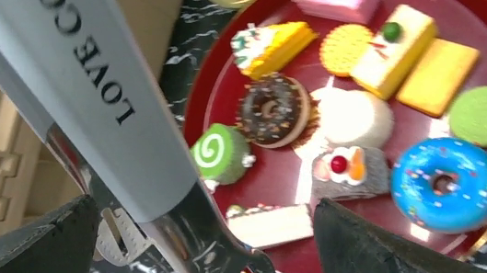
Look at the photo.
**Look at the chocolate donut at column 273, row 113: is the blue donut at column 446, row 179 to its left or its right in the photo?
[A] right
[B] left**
[A]

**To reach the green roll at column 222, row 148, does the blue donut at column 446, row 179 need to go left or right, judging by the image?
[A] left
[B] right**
[A]

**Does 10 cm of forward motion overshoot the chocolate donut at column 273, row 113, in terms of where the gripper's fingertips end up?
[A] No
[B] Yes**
[A]

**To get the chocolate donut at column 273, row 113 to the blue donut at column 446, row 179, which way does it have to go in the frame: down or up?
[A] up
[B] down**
[B]

